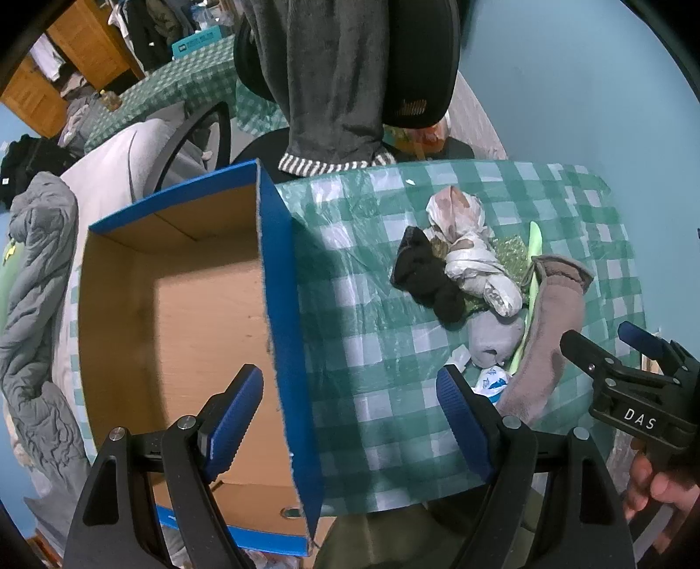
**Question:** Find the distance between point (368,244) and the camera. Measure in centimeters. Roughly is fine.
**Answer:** 28cm.

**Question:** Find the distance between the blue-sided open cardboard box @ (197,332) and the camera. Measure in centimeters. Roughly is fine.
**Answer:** 27cm.

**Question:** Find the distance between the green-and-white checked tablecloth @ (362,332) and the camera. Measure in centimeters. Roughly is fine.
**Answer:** 27cm.

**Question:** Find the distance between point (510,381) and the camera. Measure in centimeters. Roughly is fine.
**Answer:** 19cm.

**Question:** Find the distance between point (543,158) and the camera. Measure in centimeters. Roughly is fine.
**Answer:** 46cm.

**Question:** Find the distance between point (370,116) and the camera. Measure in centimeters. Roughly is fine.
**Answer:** 45cm.

